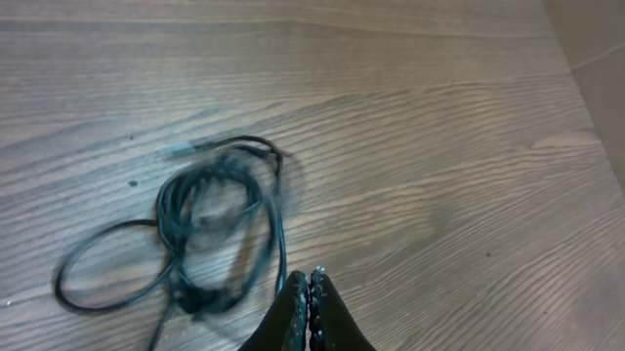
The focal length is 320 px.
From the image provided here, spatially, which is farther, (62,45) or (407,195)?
(407,195)

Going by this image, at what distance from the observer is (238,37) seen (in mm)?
340

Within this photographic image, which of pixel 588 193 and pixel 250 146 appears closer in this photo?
pixel 250 146

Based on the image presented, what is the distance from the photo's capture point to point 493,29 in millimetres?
580

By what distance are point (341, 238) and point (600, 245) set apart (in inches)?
21.09

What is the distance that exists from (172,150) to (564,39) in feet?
2.746

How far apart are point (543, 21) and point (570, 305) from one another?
1.906 ft

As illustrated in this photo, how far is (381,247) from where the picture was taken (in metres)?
0.355

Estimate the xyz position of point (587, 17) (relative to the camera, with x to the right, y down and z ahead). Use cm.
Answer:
(57.0, -33.1, 65.5)

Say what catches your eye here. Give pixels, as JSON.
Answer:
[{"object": "cables", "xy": [181, 234]}]

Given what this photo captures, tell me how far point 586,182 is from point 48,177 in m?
0.801

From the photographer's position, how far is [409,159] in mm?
406

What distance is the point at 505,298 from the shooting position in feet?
1.390

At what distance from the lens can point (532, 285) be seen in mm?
454

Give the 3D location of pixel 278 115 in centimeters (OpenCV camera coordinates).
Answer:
(-3.7, -6.4, 33.9)

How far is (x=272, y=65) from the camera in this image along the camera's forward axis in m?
0.351

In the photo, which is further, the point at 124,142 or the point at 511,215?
the point at 511,215

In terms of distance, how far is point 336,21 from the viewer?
16.11 inches
